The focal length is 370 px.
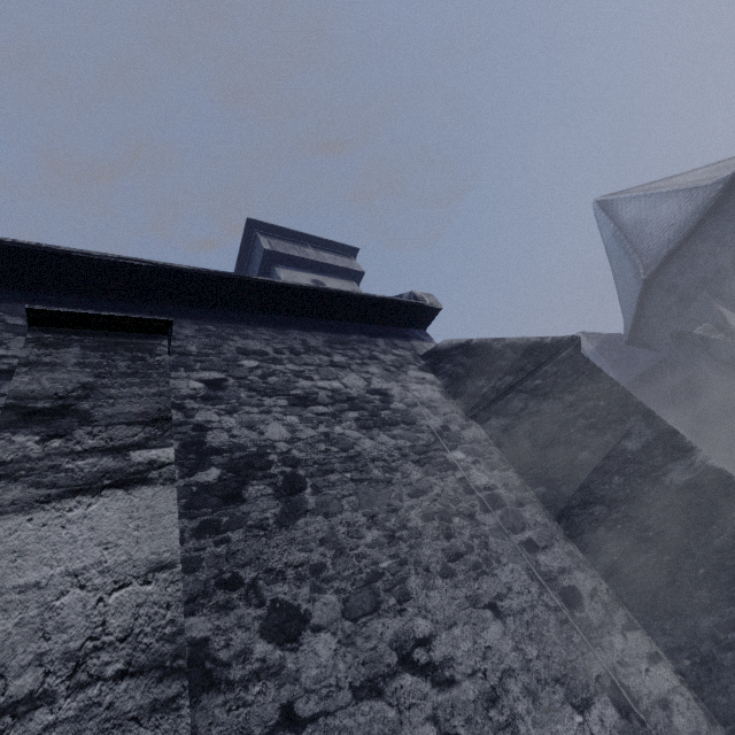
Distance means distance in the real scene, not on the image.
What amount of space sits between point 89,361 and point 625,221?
589 inches

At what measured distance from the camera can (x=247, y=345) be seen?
4.30 meters

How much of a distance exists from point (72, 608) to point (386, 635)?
6.44ft

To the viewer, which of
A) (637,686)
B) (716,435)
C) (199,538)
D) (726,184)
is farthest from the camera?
(716,435)

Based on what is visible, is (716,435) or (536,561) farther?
(716,435)

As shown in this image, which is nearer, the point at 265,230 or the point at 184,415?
the point at 184,415

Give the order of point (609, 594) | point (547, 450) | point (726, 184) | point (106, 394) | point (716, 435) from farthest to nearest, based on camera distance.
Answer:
point (716, 435) > point (726, 184) > point (547, 450) > point (609, 594) > point (106, 394)

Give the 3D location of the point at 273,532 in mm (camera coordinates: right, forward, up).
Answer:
(-687, 2697, -1210)

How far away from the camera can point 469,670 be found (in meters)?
2.48

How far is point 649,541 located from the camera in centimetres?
354

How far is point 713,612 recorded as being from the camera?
3.14 meters

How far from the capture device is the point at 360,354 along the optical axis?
16.8ft

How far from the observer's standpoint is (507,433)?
4.64 meters

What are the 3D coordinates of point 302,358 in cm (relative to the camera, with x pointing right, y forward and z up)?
(-80, 451, 11)

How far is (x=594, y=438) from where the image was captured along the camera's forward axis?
13.5 ft

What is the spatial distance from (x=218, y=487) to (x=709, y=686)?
4251 millimetres

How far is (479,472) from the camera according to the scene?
4121 mm

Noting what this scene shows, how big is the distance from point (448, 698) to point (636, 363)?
54.8 feet

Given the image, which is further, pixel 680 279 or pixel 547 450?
pixel 680 279

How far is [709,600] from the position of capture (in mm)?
3189

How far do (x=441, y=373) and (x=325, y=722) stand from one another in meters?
4.09

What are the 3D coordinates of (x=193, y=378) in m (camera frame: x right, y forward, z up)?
(-1.69, 3.57, -0.11)

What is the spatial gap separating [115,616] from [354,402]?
3.16 metres
